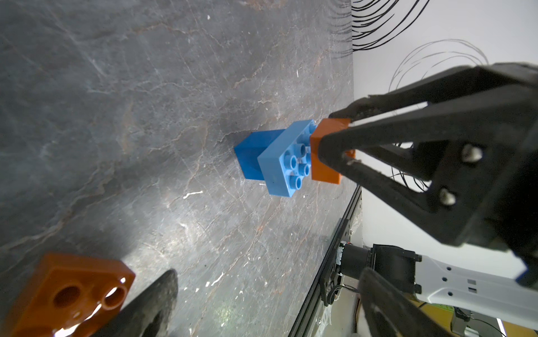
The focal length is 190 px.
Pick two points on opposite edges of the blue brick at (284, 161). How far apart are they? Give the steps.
True size: about 5.4 cm
Endpoints: (280, 195), (288, 128)
Size in pixels = sqrt((288 - 280)^2 + (195 - 128)^2) = 67 px
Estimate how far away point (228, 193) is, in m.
0.164
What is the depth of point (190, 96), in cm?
13.2
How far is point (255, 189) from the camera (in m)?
0.194
